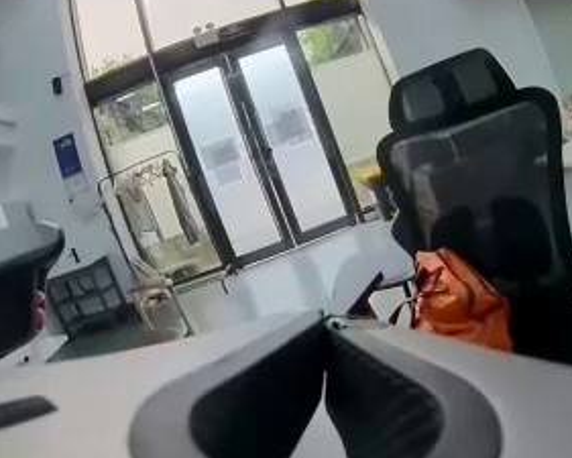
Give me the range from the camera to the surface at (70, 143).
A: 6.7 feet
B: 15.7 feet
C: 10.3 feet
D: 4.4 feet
C: 10.3 feet
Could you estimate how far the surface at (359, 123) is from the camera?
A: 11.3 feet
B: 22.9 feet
A: 11.3 feet
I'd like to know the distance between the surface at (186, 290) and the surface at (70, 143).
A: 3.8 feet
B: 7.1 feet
B: 7.1 feet
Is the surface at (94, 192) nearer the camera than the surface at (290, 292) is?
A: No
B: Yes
A: No
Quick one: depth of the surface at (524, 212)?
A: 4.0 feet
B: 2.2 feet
B: 2.2 feet
